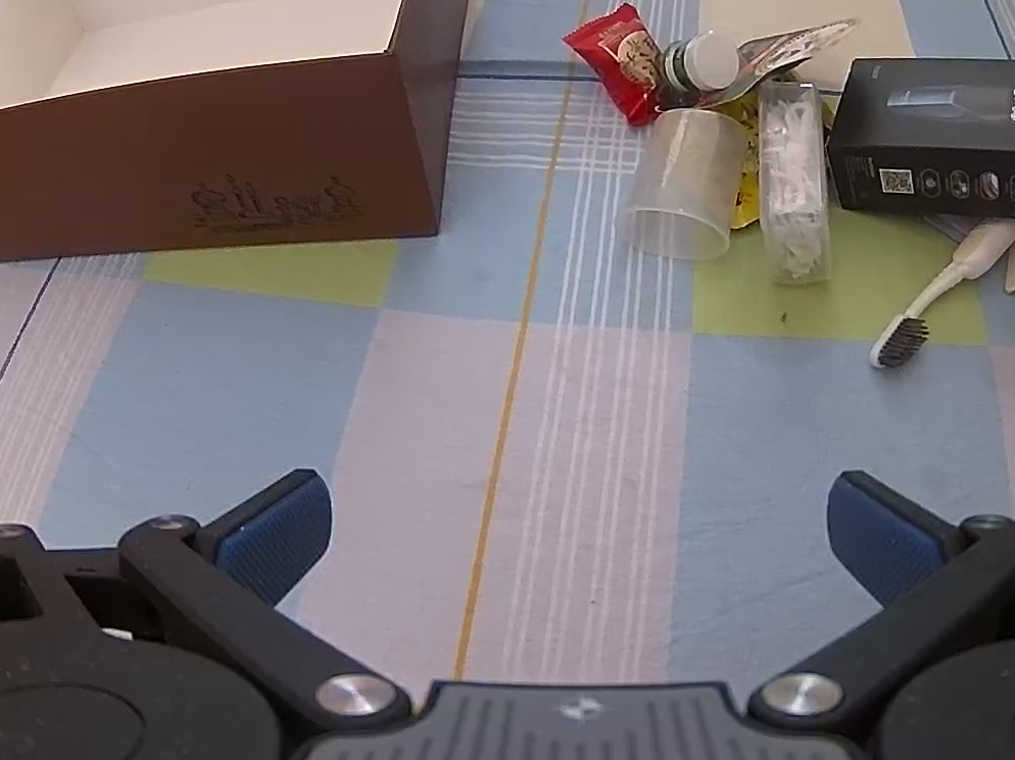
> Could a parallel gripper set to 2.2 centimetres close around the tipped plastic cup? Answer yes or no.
No.
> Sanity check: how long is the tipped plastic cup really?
~7.7 centimetres.
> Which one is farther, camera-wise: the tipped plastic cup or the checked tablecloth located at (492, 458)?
The tipped plastic cup.
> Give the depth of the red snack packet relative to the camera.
~40.6 centimetres.
